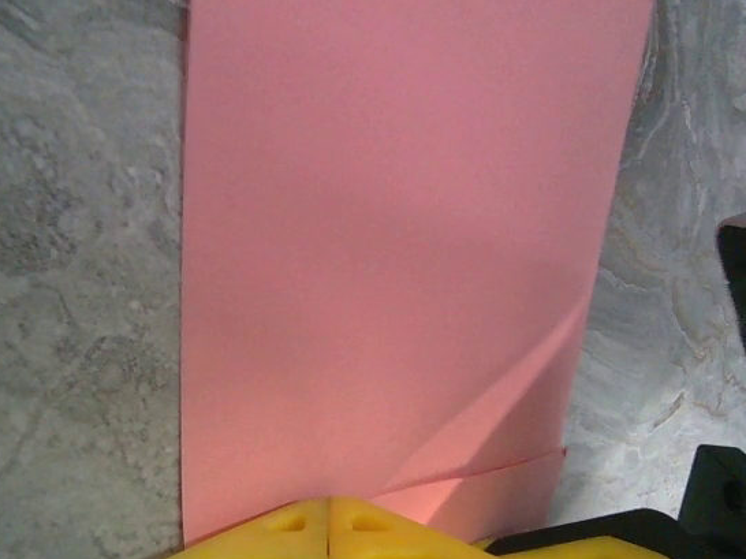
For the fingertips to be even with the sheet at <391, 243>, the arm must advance 1.9 centimetres.
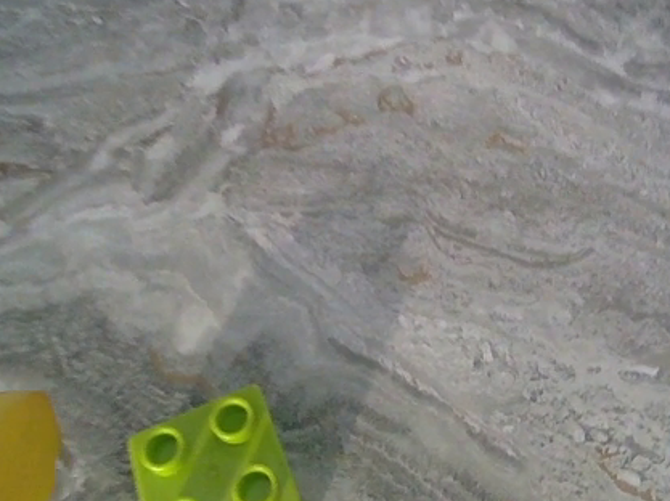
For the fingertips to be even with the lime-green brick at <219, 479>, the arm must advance 2.7 centimetres.
